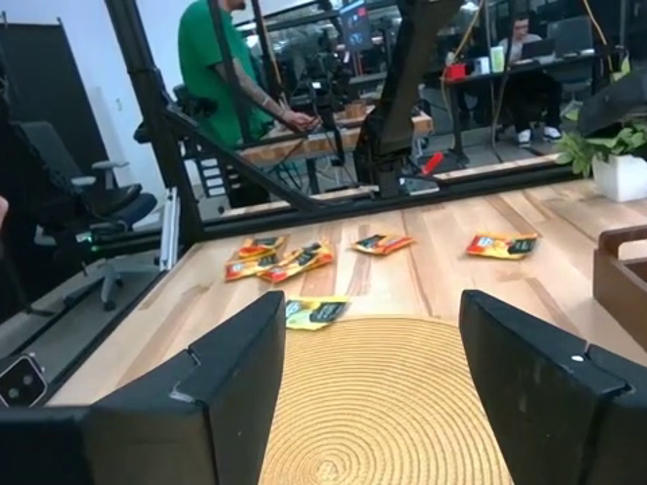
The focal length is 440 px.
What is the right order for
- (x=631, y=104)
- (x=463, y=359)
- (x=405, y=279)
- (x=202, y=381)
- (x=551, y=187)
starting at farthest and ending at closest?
(x=551, y=187) → (x=405, y=279) → (x=463, y=359) → (x=631, y=104) → (x=202, y=381)

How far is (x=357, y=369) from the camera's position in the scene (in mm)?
386

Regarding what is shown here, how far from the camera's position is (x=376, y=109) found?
0.70 m

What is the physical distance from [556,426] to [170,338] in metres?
0.50

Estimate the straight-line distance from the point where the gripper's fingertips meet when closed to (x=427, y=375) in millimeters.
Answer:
276

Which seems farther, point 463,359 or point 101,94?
point 101,94

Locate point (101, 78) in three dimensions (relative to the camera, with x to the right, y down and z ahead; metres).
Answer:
(-1.566, -1.159, 3.132)

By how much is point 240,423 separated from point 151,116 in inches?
29.06

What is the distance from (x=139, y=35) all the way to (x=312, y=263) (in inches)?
17.61

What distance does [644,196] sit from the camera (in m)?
0.59

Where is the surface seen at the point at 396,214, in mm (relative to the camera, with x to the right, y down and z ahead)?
(125, -47, 739)

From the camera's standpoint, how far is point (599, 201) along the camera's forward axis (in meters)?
0.61

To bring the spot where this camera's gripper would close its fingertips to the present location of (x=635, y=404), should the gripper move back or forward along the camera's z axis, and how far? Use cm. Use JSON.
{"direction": "back", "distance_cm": 5.6}

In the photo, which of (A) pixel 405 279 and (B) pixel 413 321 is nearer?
(B) pixel 413 321

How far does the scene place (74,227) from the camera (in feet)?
2.94

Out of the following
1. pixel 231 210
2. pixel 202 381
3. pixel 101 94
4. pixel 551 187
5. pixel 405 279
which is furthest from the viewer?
pixel 101 94

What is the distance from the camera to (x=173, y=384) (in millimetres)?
63

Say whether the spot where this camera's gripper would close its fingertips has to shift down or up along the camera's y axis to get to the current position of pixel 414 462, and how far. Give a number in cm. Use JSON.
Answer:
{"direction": "down", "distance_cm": 12.8}

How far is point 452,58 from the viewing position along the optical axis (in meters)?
3.67

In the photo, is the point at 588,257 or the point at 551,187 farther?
the point at 551,187

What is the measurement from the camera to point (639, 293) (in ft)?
1.09

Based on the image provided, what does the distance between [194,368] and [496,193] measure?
75.2 cm

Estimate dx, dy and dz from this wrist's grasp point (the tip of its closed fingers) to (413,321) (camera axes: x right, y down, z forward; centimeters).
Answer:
(7.5, 6.0, 32.5)

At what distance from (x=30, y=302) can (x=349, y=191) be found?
8.820 ft

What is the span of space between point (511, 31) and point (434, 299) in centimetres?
376.3

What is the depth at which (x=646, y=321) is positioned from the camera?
32.7 cm

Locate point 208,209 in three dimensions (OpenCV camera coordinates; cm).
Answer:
(-23.8, -6.9, 92.0)
